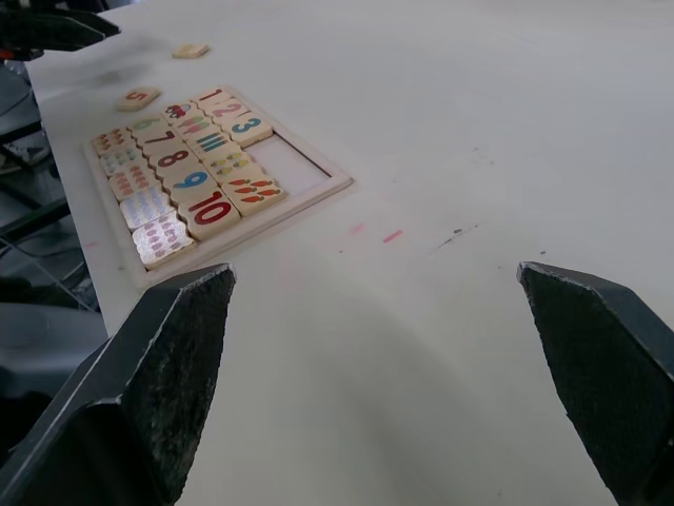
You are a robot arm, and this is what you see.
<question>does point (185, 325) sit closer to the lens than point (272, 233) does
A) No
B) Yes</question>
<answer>B</answer>
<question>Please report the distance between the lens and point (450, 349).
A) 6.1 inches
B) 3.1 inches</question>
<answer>A</answer>
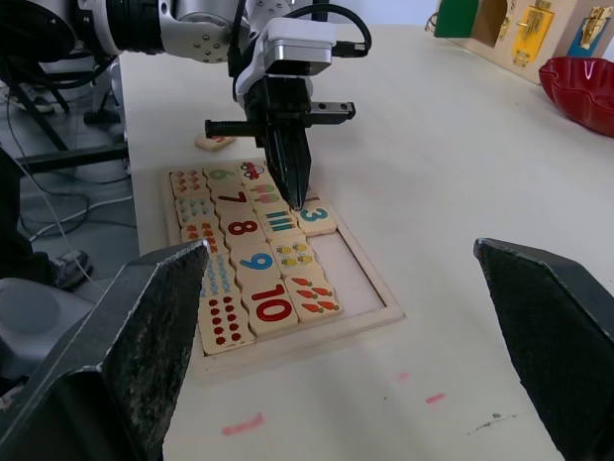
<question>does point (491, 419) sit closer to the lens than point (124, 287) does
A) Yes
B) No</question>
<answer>B</answer>
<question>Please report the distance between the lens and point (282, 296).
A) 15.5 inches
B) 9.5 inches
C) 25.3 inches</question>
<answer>B</answer>
